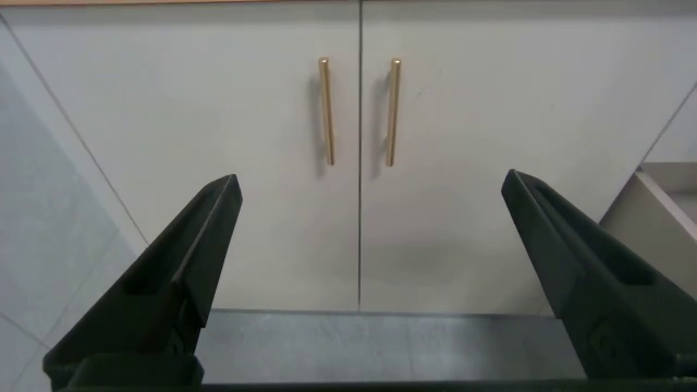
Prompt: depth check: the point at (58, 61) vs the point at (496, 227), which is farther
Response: The point at (496, 227)

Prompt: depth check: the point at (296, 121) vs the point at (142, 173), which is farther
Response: The point at (142, 173)

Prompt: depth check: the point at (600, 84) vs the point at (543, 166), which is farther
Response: The point at (543, 166)

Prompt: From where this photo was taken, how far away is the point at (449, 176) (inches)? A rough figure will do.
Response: 19 inches

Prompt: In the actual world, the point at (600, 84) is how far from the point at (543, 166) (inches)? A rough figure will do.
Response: 5 inches

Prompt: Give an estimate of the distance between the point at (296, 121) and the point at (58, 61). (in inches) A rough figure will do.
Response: 10 inches

